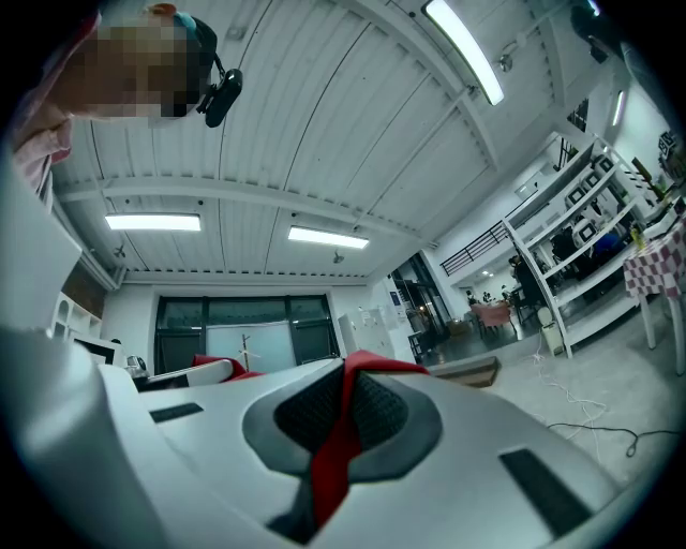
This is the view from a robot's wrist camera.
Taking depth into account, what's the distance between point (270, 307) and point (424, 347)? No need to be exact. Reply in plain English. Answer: From point (270, 307) to point (424, 347) it is 171 inches.
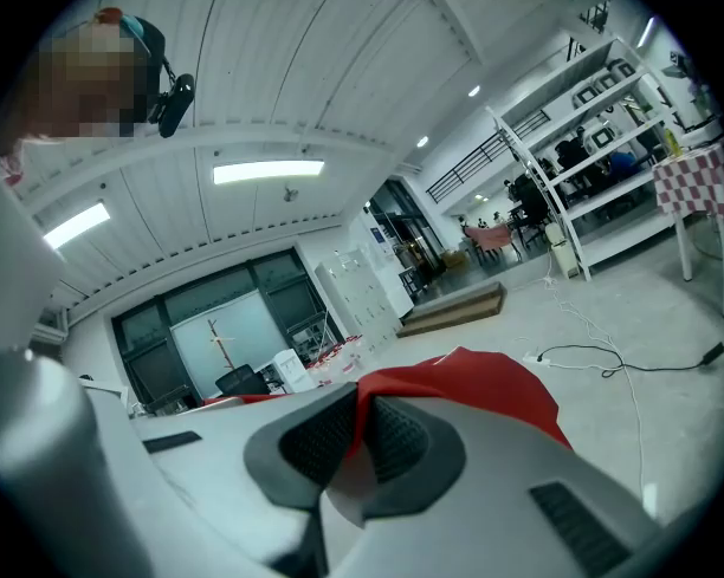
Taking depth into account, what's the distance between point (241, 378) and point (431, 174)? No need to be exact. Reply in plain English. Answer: From point (241, 378) to point (431, 174) it is 328 inches.
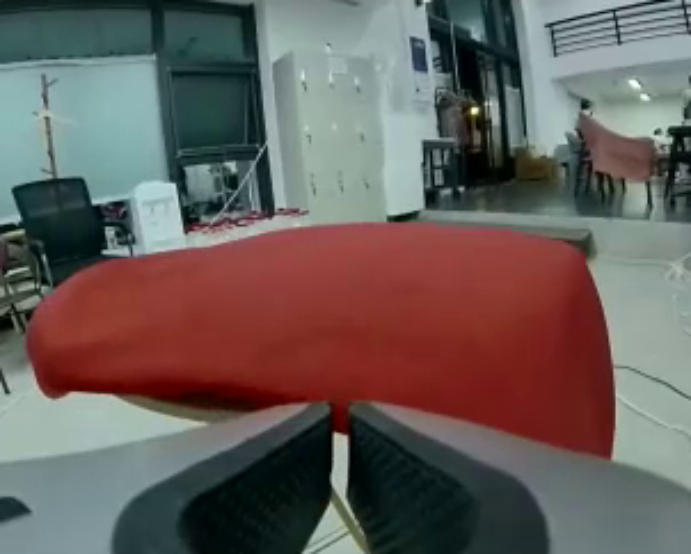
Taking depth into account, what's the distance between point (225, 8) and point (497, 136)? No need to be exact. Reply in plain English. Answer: From point (225, 8) to point (497, 136) it is 199 inches.
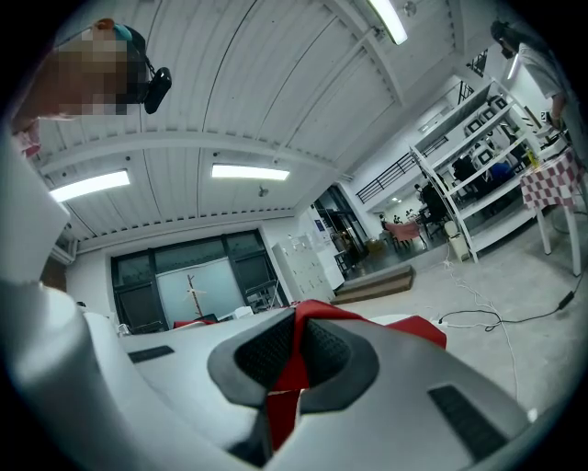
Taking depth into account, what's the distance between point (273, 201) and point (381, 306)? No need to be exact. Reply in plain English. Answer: From point (273, 201) to point (381, 306) it is 130 inches.
